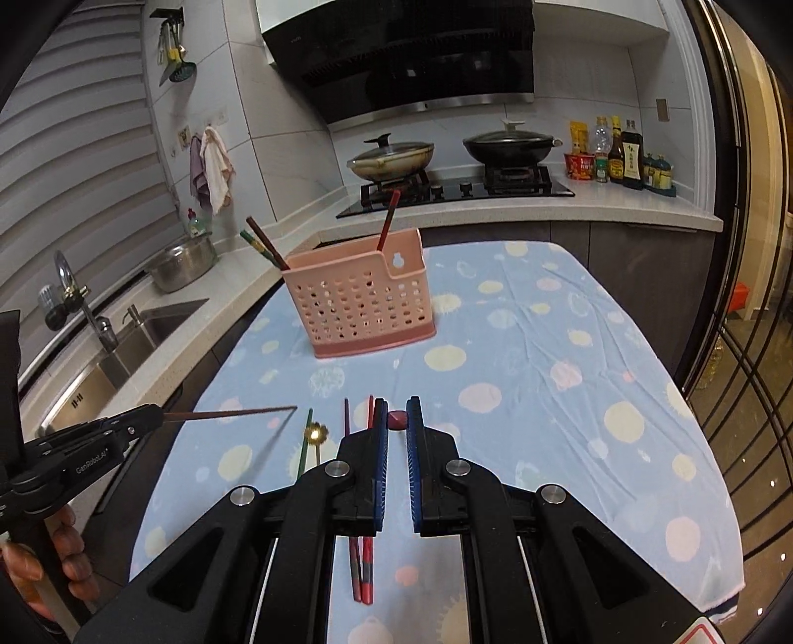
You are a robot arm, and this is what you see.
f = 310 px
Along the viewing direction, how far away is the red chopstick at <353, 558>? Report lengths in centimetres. ~21.0 cm
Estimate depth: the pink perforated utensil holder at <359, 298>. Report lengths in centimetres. ~39.8 cm
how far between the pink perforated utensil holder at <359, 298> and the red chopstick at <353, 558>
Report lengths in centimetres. ~30.3 cm
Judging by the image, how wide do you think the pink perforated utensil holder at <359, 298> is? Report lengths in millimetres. ~180 mm
